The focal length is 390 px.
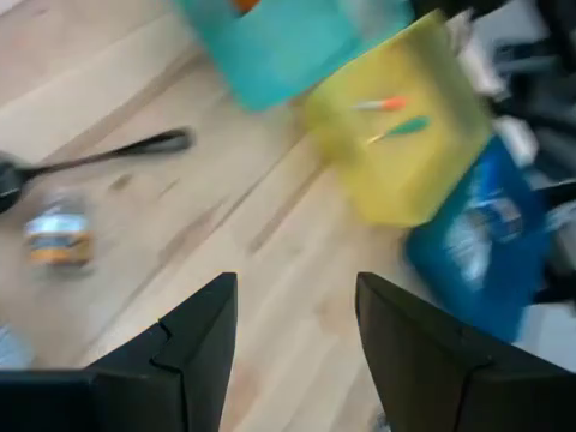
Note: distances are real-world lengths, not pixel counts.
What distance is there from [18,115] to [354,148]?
11.73 inches

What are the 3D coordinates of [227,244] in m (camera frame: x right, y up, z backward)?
(-0.056, -0.026, -0.352)

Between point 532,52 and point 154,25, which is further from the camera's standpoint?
point 532,52

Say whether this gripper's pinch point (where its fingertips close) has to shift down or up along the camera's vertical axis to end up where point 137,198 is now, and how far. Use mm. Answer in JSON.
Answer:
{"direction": "up", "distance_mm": 34}

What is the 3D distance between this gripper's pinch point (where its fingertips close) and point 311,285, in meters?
0.298

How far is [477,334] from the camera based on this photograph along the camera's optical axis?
7.2cm

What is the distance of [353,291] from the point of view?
43.6cm

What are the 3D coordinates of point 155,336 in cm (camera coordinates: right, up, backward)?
(-2.3, -2.1, -6.6)

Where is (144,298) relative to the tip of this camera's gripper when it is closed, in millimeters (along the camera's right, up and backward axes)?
(-117, -45, -190)

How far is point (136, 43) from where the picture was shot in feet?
1.083

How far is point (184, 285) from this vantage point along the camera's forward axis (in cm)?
32.1

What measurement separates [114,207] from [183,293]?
0.089m

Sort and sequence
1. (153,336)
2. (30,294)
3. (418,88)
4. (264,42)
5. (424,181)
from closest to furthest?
(153,336) → (30,294) → (264,42) → (424,181) → (418,88)

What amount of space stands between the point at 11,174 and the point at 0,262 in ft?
0.194

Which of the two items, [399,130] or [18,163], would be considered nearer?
[18,163]

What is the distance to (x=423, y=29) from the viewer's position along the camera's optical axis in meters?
0.541

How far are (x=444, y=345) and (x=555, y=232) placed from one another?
2.662 feet

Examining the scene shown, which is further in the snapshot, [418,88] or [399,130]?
[418,88]

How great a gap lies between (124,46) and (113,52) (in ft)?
0.040

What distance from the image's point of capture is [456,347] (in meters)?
0.066

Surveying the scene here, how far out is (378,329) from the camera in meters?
0.092

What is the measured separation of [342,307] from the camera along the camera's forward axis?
1.384ft

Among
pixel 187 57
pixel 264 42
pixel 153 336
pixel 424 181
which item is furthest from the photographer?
pixel 424 181

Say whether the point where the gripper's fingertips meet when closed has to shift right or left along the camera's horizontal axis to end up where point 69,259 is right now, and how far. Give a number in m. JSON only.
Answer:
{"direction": "left", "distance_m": 0.142}

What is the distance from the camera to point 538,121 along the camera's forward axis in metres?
0.578

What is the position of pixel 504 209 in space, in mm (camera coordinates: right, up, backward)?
(275, 8, -511)

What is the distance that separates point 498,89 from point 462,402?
0.786m
